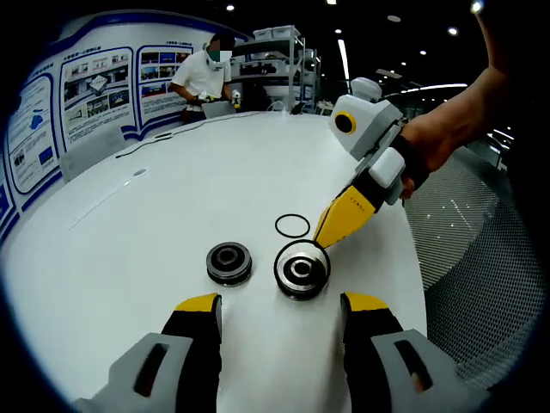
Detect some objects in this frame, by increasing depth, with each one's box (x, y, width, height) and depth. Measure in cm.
- round metal bearing: [273, 240, 57, 60]; 14.9 cm
- round metal bearing: [206, 242, 46, 44]; 14.9 cm
- gray laptop: [201, 101, 34, 18]; 139.6 cm
- white storage bin: [241, 59, 47, 17]; 191.3 cm
- white storage bin: [231, 62, 10, 16]; 203.1 cm
- white storage bin: [264, 85, 25, 13]; 230.2 cm
- white storage bin: [303, 71, 12, 13]; 273.3 cm

